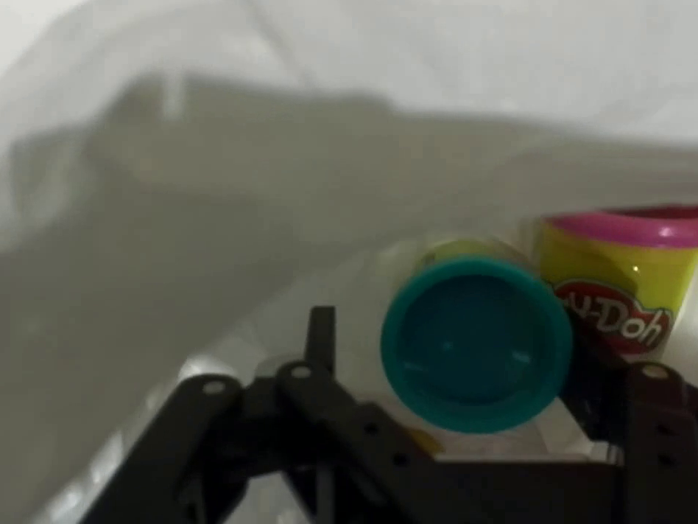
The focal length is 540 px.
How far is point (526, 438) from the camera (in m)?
0.20
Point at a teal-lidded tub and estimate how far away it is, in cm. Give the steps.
Pixel: (476, 346)
Endpoints: (408, 407), (538, 278)
Size in the image = √((538 − 408)² + (407 − 278)²) = 183 px
True size ≈ 5.3 cm
Depth = focal length × true size ÷ size in the image = 540 × 5.3 ÷ 183 = 15.6 cm
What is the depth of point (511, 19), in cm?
17.5
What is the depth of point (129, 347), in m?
0.22
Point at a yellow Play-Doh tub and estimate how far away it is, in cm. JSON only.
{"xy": [611, 287], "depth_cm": 15.7}
